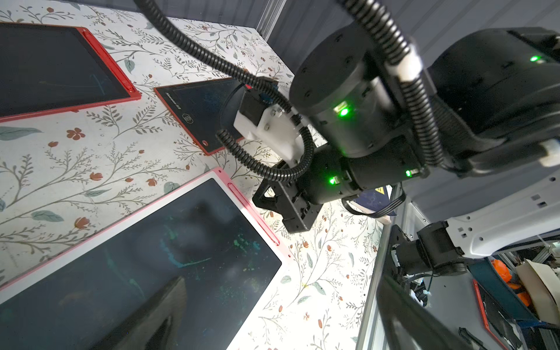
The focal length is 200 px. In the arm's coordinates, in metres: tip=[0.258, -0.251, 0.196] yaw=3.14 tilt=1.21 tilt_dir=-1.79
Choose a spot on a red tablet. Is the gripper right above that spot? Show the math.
Red tablet: at (61, 73)
Where the gripper would land: (198, 319)
Offset right in the image ≈ -0.244 m
Offset up in the image ≈ 0.244 m
Image right, in the arm's axes = (cos(yaw), sin(yaw)) = (cos(3.14), sin(3.14)) = (-1.000, 0.002)
Image up, in the arm's axes = (-sin(yaw), cos(yaw)) = (-0.002, -1.000)
Move = offset right * image right + offset up * image up = -0.244 * (-1.000, 0.002) + 0.244 * (-0.002, -1.000) = (0.244, -0.244) m
Goal = tip + move = (0.258, -0.251) + (0.244, -0.244) = (0.502, -0.495) m
Distance to move = sqrt(0.244^2 + (-0.244)^2) = 0.345 m
Lined up (within 0.02 m)? 0.345 >= 0.02, so no
